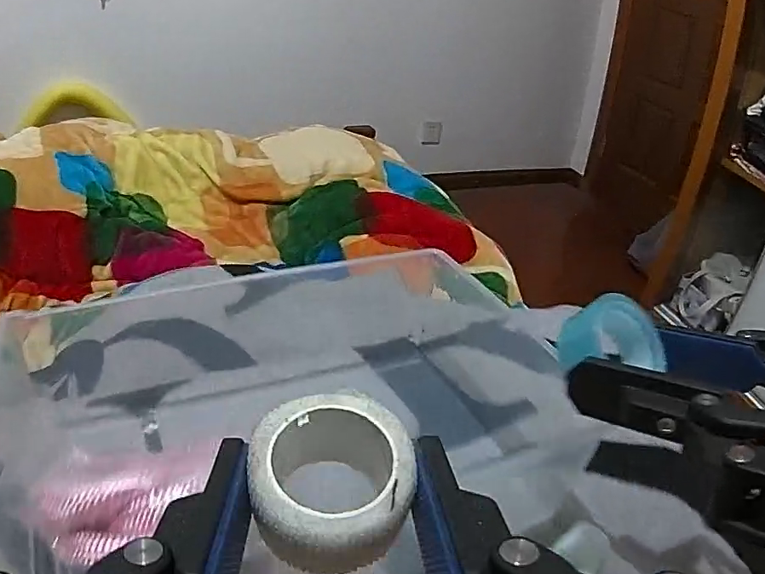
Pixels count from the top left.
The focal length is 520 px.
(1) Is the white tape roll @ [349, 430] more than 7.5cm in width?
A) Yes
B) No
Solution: B
